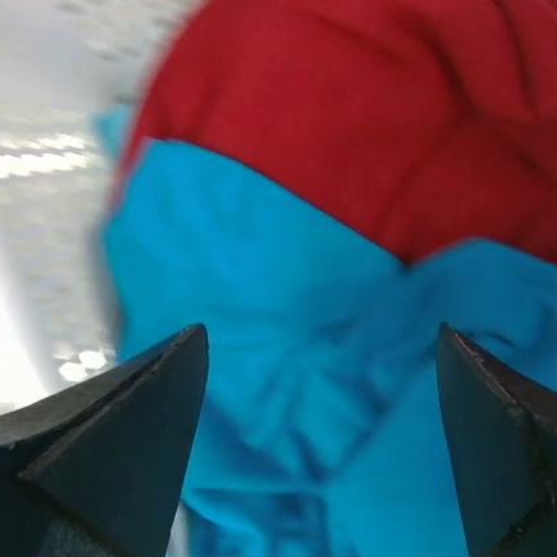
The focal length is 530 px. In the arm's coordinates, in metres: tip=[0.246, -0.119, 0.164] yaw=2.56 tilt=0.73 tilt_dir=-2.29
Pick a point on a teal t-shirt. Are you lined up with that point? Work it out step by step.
Teal t-shirt: pixel (301, 395)
Spot straight below the gripper: (307, 292)
Error right in the image: about -0.003 m
Error up in the image: about -0.043 m
Image right, in the arm's axes = (cos(yaw), sin(yaw)) = (cos(2.56), sin(2.56)) = (-0.836, 0.549)
Image up, in the arm's axes = (-sin(yaw), cos(yaw)) = (-0.549, -0.836)
Move = error right * image right + error up * image up = -0.003 * (-0.836, 0.549) + (-0.043) * (-0.549, -0.836) = (0.026, 0.034) m
Target = tip + move = (0.246, -0.119) + (0.026, 0.034) = (0.272, -0.085) m
Length of the move = sqrt(0.026^2 + 0.034^2) = 0.043 m
Lined up (within 0.02 m)? 0.043 >= 0.02, so no
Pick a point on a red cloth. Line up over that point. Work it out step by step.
Red cloth: pixel (395, 101)
Spot straight below the gripper: (307, 292)
Error right in the image: about 0.033 m
Error up in the image: about 0.075 m
Image right, in the arm's axes = (cos(yaw), sin(yaw)) = (cos(2.56), sin(2.56)) = (-0.836, 0.549)
Image up, in the arm's axes = (-sin(yaw), cos(yaw)) = (-0.549, -0.836)
Move = error right * image right + error up * image up = 0.033 * (-0.836, 0.549) + 0.075 * (-0.549, -0.836) = (-0.069, -0.045) m
Target = tip + move = (0.246, -0.119) + (-0.069, -0.045) = (0.177, -0.164) m
Length of the move = sqrt((-0.069)^2 + (-0.045)^2) = 0.082 m
Already lined up (within 0.02 m)? 0.082 >= 0.02, so no
